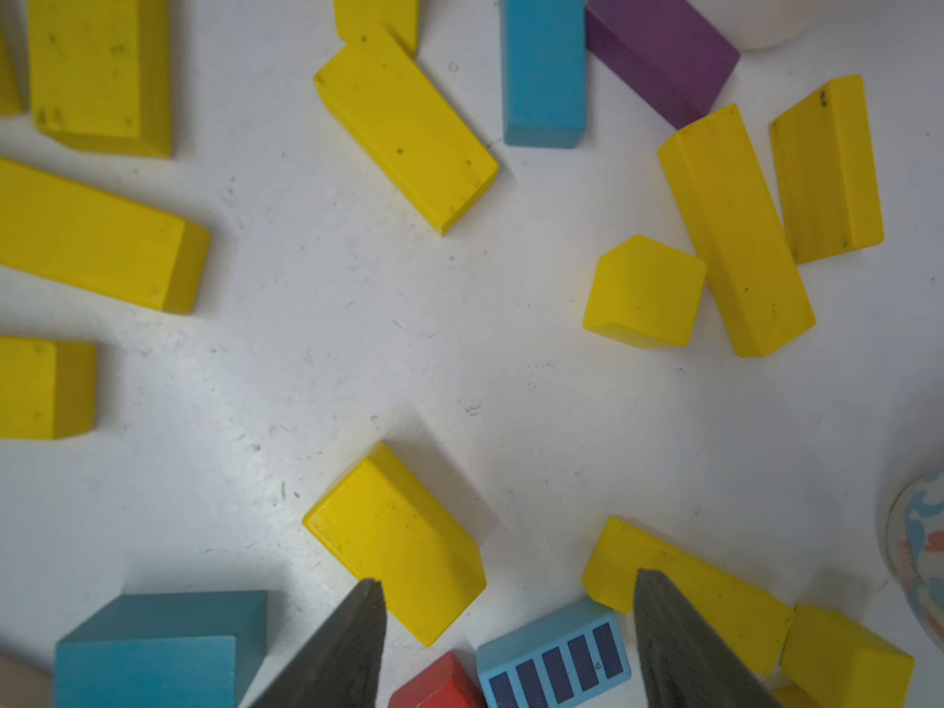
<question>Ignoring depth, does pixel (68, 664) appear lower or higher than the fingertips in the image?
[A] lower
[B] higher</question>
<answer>A</answer>
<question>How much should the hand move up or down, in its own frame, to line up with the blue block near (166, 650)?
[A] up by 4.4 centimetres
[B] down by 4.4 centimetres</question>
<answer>B</answer>
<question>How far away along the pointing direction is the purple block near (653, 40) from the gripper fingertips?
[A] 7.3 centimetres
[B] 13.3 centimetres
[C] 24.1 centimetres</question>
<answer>B</answer>
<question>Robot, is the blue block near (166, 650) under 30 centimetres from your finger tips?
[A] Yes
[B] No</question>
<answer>A</answer>
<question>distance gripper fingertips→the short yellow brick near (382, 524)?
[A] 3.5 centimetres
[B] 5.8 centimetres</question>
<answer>B</answer>
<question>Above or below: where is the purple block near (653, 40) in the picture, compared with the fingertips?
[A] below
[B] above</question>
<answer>B</answer>
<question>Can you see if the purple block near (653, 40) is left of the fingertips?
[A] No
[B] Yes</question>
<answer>A</answer>
